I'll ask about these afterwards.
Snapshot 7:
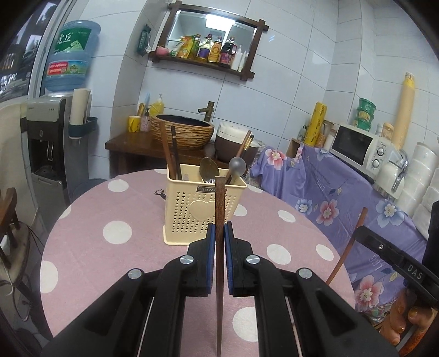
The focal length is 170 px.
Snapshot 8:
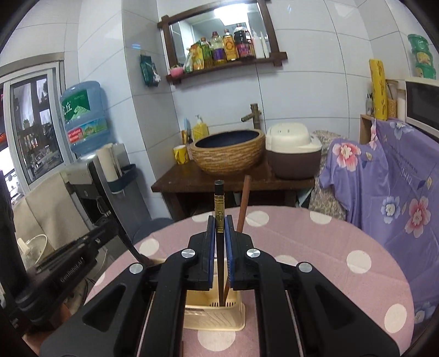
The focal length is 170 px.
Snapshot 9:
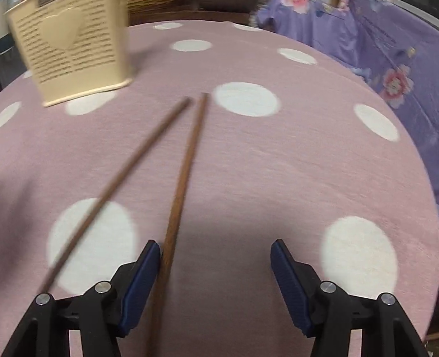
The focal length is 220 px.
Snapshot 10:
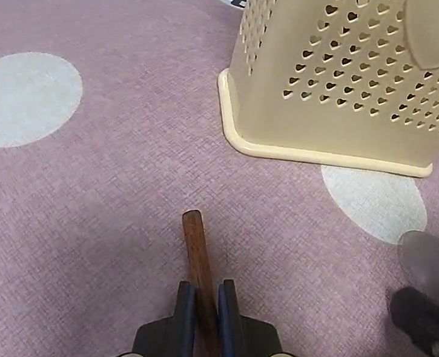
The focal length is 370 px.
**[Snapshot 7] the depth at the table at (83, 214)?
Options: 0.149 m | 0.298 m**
0.298 m

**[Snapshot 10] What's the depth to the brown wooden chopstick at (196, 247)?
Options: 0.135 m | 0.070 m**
0.135 m

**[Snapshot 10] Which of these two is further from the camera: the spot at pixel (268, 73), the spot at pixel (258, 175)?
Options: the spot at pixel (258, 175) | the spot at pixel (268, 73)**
the spot at pixel (258, 175)

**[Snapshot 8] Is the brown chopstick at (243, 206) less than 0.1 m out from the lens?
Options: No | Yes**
No

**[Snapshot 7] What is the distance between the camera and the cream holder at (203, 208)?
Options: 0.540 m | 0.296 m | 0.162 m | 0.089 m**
0.296 m

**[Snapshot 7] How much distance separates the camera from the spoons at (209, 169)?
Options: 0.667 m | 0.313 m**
0.313 m

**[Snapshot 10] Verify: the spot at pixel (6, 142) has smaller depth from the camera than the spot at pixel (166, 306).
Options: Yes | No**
No

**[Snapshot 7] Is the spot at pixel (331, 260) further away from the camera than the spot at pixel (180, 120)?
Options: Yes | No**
No

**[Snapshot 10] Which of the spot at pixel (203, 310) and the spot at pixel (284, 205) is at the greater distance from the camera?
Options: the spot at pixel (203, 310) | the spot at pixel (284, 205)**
the spot at pixel (284, 205)

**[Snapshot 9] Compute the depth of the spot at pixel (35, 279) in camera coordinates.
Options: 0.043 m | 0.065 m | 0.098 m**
0.098 m

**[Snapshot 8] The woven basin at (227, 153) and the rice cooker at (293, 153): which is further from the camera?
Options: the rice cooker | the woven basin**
the woven basin

